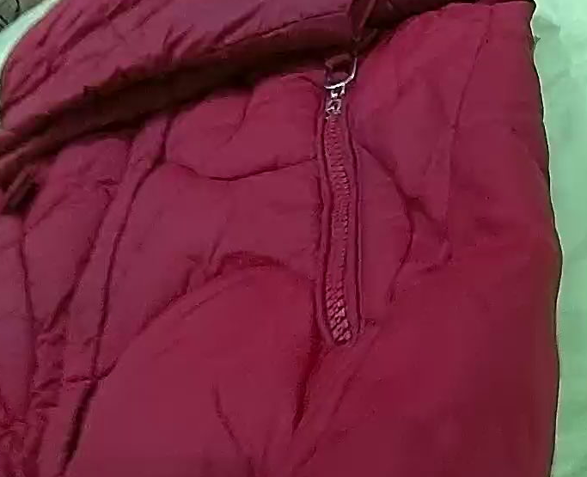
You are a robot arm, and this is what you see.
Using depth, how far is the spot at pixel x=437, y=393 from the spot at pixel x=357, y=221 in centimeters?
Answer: My estimate is 10.0 cm.
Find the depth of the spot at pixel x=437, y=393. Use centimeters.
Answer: It's 9.3 cm away.
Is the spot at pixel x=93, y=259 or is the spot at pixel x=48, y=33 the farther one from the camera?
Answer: The farther one is the spot at pixel x=48, y=33.
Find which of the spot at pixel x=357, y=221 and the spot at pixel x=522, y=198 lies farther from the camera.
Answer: The spot at pixel x=357, y=221, by depth.
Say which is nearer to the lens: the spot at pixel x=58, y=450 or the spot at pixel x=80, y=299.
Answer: It's the spot at pixel x=58, y=450.
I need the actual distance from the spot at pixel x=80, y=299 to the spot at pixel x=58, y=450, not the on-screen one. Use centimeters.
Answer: Looks like 7.8 cm.
